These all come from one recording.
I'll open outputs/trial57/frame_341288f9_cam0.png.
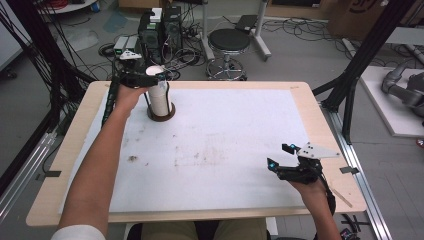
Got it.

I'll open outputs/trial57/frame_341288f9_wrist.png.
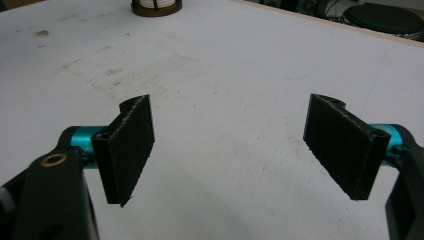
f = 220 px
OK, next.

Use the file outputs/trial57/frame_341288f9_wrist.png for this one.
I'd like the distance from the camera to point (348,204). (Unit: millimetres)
about 166 millimeters

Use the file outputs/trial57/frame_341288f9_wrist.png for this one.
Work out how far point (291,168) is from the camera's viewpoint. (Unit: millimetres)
about 188 millimeters

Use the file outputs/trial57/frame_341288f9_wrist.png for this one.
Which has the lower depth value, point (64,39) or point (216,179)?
point (216,179)

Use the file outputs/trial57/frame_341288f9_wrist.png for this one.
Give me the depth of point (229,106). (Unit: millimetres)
about 244 millimeters

